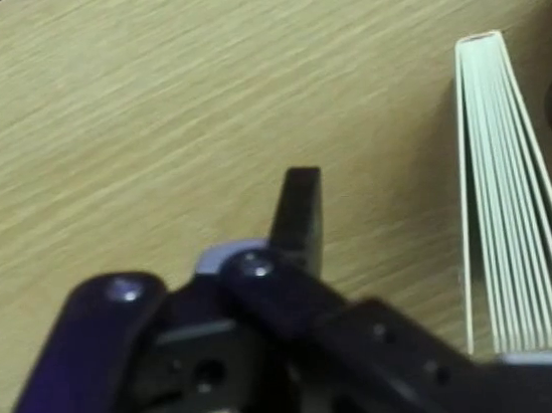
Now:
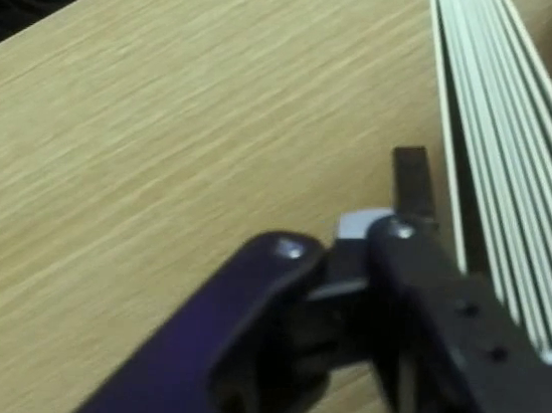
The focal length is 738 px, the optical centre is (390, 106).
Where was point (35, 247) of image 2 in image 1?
[98, 168]
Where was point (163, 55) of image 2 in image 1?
[198, 6]
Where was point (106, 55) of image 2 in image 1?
[146, 1]
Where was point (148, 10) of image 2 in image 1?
out of view
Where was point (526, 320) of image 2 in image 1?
[507, 324]
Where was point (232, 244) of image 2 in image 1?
[264, 178]
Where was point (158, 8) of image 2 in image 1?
out of view
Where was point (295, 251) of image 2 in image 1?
on the gripper
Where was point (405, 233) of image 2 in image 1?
on the gripper
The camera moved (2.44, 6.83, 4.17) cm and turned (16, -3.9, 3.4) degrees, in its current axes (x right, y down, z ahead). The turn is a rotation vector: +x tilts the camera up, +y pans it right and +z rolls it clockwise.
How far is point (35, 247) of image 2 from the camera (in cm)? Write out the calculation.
Match in image 1: (98, 168)
Lens distortion: small
With the camera's turn undone = (98, 168) rotated by (-16, 3.9, -3.4) degrees = (148, 399)
Shift in y = 399 - 247 = 152 px
Pixels from centre = 399 - 106 = 293 px
Depth = (focal length * move down - pixels from centre * move ahead) / shift = (738 * 6.83 - 293 * 4.17) / 152 = (5040.54 - 1221.81) / 152 = 3818.73 / 152 = 25.1 cm
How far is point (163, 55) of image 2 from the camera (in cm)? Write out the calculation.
Match in image 1: (198, 6)
Lens distortion: small
With the camera's turn undone = (198, 6) rotated by (-16, 3.9, -3.4) degrees = (251, 223)
Shift in y = 223 - 55 = 168 px
Pixels from centre = 223 - 106 = 117 px
Depth = (focal length * move down - pixels from centre * move ahead) / shift = (738 * 6.83 - 117 * 4.17) / 168 = (5040.54 - 487.89) / 168 = 4552.65 / 168 = 27.1 cm
